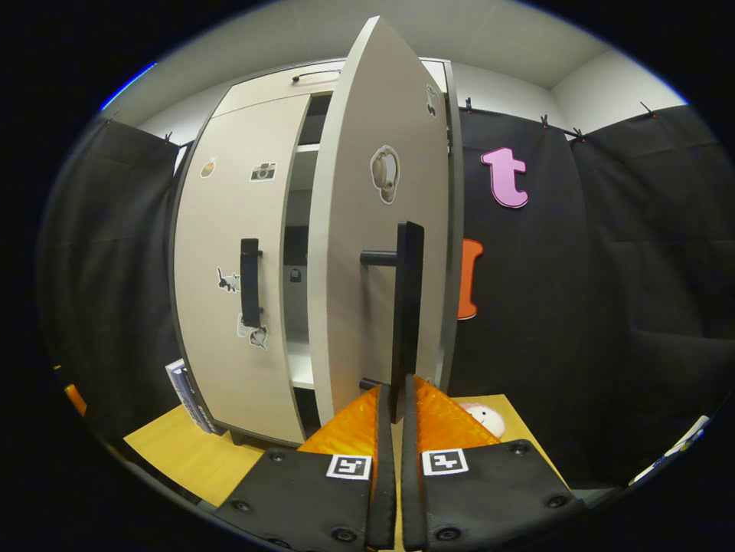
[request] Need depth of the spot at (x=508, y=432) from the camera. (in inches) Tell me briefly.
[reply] Maybe 18.8 in.
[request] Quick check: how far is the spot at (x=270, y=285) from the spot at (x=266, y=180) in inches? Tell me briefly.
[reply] Best guess: 6.3 in.
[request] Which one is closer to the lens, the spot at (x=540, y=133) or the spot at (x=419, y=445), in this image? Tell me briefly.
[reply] That would be the spot at (x=419, y=445).
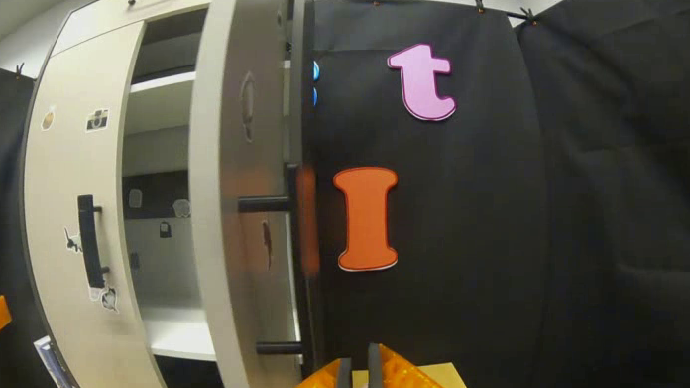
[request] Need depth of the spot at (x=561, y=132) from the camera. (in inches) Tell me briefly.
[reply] Maybe 30.2 in.
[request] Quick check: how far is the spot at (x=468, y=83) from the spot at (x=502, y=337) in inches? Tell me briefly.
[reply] Best guess: 33.2 in.
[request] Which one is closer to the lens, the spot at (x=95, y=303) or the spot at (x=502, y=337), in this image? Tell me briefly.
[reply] That would be the spot at (x=95, y=303).
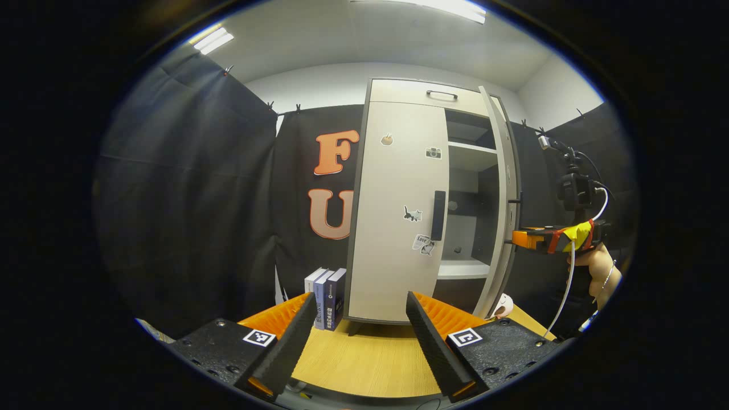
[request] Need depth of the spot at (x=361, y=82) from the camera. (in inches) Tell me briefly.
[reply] Maybe 43.4 in.
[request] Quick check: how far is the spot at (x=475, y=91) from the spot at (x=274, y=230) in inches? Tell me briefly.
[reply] Best guess: 53.9 in.
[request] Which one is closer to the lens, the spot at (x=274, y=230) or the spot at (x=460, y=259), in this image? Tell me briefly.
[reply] That would be the spot at (x=460, y=259).
